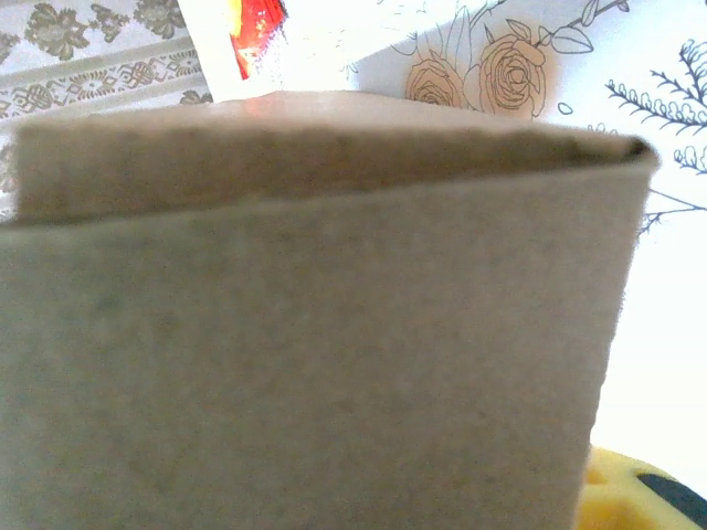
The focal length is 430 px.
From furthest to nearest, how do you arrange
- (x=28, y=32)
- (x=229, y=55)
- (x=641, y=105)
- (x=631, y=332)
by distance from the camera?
(x=28, y=32) → (x=229, y=55) → (x=631, y=332) → (x=641, y=105)

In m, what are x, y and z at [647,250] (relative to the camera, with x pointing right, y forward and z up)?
(0.073, 0.107, 0.004)

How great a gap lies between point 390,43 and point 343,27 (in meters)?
0.041

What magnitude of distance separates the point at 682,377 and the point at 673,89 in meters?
0.073

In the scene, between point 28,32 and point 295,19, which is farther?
point 28,32

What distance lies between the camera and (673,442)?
0.402 feet

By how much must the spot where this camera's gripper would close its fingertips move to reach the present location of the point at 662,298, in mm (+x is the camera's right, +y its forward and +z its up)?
(77, 15, 27)

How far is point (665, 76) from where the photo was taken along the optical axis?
8.9 centimetres

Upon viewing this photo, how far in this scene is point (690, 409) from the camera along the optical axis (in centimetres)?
11.3

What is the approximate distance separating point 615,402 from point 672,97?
0.094m

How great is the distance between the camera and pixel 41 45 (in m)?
0.564

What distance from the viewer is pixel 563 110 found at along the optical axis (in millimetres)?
113

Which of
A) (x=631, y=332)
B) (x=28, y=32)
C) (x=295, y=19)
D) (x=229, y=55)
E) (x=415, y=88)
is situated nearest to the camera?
(x=631, y=332)

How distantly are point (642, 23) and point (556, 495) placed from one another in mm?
93

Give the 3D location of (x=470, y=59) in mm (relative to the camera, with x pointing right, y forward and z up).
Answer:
(36, 136, 65)

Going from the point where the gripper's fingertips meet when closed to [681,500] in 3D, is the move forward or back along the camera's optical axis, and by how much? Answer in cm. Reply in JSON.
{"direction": "back", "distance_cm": 3.6}

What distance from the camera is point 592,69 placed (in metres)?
0.102

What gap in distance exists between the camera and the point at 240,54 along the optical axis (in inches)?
12.54

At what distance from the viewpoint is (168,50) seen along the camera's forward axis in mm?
622

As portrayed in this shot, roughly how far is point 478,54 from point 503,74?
0.45 inches

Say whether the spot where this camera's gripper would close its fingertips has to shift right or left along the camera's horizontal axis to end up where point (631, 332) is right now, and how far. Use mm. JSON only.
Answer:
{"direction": "right", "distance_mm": 77}

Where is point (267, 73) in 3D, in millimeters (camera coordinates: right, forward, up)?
(-68, 327, 146)

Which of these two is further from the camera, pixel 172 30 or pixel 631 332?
pixel 172 30

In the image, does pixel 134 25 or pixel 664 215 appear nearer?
pixel 664 215

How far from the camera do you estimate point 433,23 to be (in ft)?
0.474

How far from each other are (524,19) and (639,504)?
112 mm

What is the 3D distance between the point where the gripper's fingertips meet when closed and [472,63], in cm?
11.4
